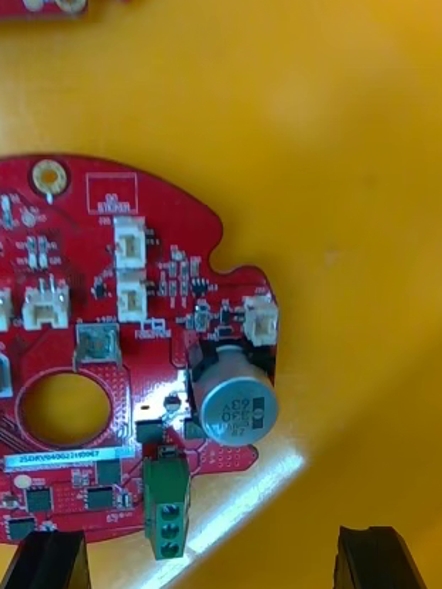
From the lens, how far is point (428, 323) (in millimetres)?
141

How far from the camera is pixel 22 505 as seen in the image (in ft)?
0.42

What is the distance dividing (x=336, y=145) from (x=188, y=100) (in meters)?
0.04

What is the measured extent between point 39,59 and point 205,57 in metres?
0.03

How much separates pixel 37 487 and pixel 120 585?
0.04 metres

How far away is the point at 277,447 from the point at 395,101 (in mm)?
87

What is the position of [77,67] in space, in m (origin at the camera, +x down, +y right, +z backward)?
(-0.046, -0.029, -0.113)

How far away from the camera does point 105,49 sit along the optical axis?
0.370ft

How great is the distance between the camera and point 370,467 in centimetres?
14.6

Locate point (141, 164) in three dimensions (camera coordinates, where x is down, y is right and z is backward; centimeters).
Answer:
(-2.8, -1.7, -11.9)

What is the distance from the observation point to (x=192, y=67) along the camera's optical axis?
11.7 cm

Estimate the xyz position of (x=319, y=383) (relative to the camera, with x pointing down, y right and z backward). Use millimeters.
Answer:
(22, 24, -139)

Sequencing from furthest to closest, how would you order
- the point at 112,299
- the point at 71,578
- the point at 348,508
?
the point at 348,508 → the point at 112,299 → the point at 71,578

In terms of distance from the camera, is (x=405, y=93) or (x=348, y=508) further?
(x=348, y=508)

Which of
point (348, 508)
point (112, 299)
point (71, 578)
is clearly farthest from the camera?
point (348, 508)

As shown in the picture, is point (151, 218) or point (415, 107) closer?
point (151, 218)

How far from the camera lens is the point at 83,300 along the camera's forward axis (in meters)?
0.11

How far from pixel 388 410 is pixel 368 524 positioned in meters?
0.03

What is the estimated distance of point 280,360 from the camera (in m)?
0.14

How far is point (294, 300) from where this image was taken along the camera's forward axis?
133 millimetres

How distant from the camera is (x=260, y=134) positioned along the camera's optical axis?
123 mm

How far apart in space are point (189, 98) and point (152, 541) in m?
0.10

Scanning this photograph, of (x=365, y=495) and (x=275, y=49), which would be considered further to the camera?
(x=365, y=495)
